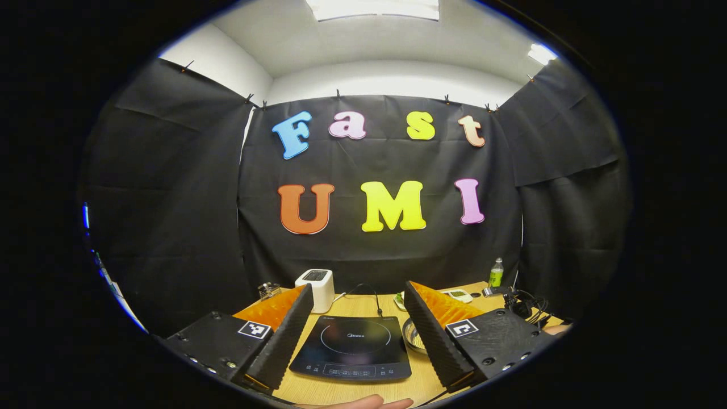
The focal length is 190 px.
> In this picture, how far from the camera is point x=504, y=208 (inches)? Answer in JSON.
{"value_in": 34.2}
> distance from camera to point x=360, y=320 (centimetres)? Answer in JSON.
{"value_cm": 46.4}
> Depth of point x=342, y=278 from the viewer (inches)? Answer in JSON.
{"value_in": 33.9}
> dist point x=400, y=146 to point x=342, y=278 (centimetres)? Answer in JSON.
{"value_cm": 89.0}
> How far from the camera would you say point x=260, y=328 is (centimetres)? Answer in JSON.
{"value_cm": 6.1}
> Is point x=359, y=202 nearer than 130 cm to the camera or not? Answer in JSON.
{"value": true}
